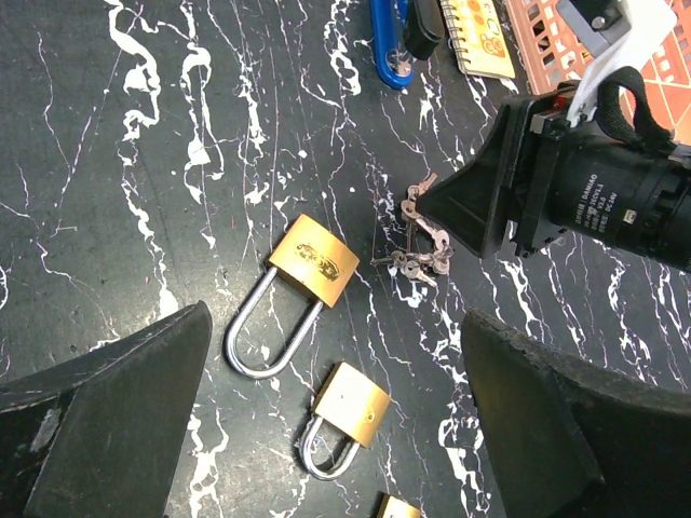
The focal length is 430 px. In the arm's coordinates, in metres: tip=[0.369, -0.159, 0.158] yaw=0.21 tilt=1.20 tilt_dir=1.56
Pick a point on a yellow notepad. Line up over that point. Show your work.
Yellow notepad: at (473, 26)
Spot straight below the gripper: (230, 342)
Error right in the picture ~ 0.233 m
Error up in the picture ~ 0.344 m
Picture right, in the arm's axes = (cos(yaw), sin(yaw)) = (cos(0.21), sin(0.21)) = (0.978, 0.208)
Picture up, in the arm's axes = (-sin(yaw), cos(yaw)) = (-0.208, 0.978)
Move = error right * picture right + error up * picture up = 0.233 * (0.978, 0.208) + 0.344 * (-0.208, 0.978) = (0.156, 0.385) m
New position = tip + move = (0.369, -0.159) + (0.156, 0.385) = (0.525, 0.226) m
Length of the move = sqrt(0.156**2 + 0.385**2) = 0.415 m
Lined up before the move (within 0.02 m)? 0.415 >= 0.02, so no
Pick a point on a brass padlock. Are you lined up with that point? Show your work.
Brass padlock: at (310, 258)
Spot straight below the gripper: (230, 342)
Error right in the picture ~ 0.049 m
Error up in the picture ~ 0.059 m
Picture right, in the arm's axes = (cos(yaw), sin(yaw)) = (cos(0.21), sin(0.21)) = (0.978, 0.208)
Picture up, in the arm's axes = (-sin(yaw), cos(yaw)) = (-0.208, 0.978)
Move = error right * picture right + error up * picture up = 0.049 * (0.978, 0.208) + 0.059 * (-0.208, 0.978) = (0.036, 0.068) m
New position = tip + move = (0.369, -0.159) + (0.036, 0.068) = (0.405, -0.091) m
Length of the move = sqrt(0.036**2 + 0.068**2) = 0.077 m
Lined up (within 0.02 m)? 0.077 >= 0.02, so no
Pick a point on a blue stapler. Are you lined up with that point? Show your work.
Blue stapler: at (406, 26)
Spot straight below the gripper: (230, 342)
Error right in the picture ~ 0.119 m
Error up in the picture ~ 0.265 m
Picture right, in the arm's axes = (cos(yaw), sin(yaw)) = (cos(0.21), sin(0.21)) = (0.978, 0.208)
Picture up, in the arm's axes = (-sin(yaw), cos(yaw)) = (-0.208, 0.978)
Move = error right * picture right + error up * picture up = 0.119 * (0.978, 0.208) + 0.265 * (-0.208, 0.978) = (0.061, 0.284) m
New position = tip + move = (0.369, -0.159) + (0.061, 0.284) = (0.430, 0.125) m
Length of the move = sqrt(0.061**2 + 0.284**2) = 0.290 m
Lined up (within 0.02 m)? 0.290 >= 0.02, so no
